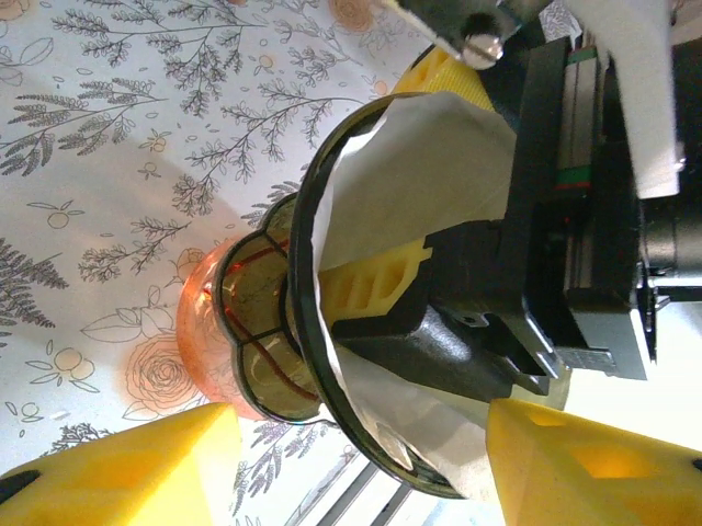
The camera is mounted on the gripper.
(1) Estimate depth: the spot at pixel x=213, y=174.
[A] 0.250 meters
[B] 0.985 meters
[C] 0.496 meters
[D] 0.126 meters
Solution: A
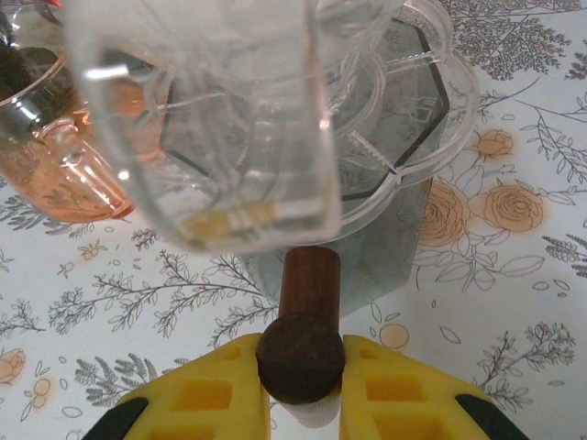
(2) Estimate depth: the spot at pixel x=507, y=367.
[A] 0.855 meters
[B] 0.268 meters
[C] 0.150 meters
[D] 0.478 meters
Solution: C
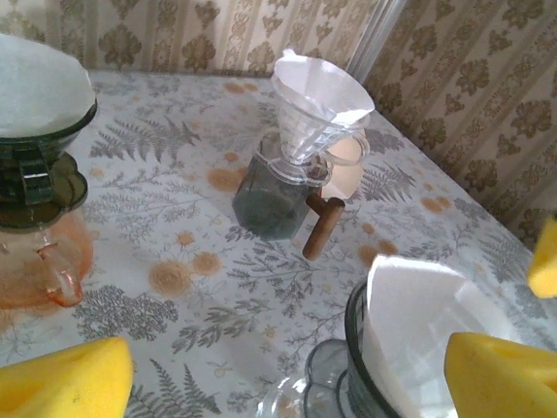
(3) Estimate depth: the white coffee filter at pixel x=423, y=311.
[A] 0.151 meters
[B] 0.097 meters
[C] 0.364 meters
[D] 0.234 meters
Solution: D
